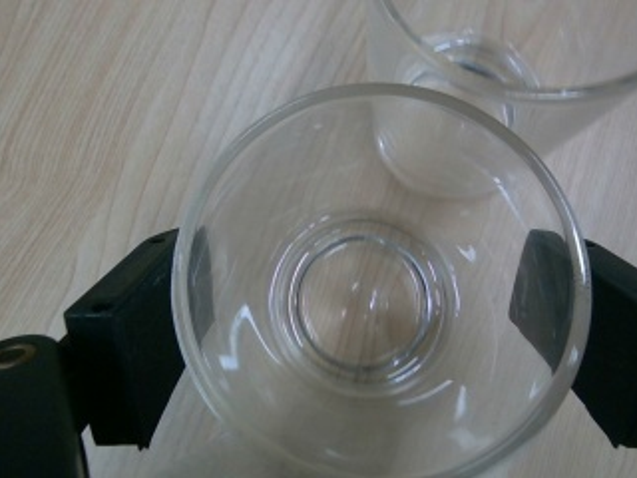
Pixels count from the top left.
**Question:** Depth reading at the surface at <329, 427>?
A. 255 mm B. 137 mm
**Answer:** B.

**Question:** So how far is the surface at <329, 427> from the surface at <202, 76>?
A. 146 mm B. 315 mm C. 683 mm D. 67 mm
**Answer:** A.

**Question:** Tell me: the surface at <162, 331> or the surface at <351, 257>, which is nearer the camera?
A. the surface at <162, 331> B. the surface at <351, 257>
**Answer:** A.

